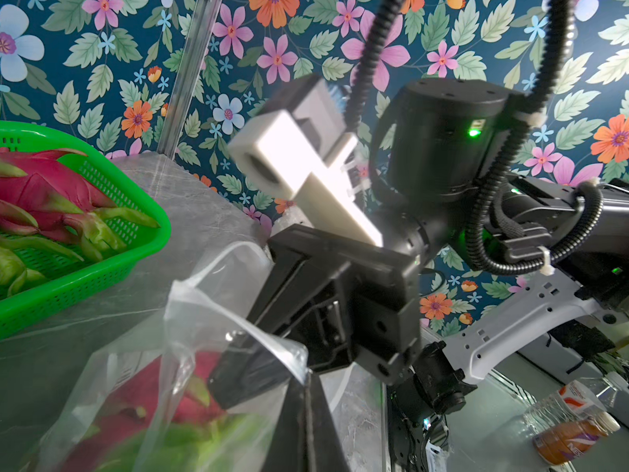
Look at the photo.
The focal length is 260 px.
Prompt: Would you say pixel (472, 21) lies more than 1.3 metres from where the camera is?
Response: no

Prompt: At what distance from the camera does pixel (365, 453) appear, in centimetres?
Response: 40.8 centimetres

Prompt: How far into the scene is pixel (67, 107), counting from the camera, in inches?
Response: 17.9 inches

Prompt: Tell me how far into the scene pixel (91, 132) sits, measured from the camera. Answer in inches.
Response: 20.4 inches

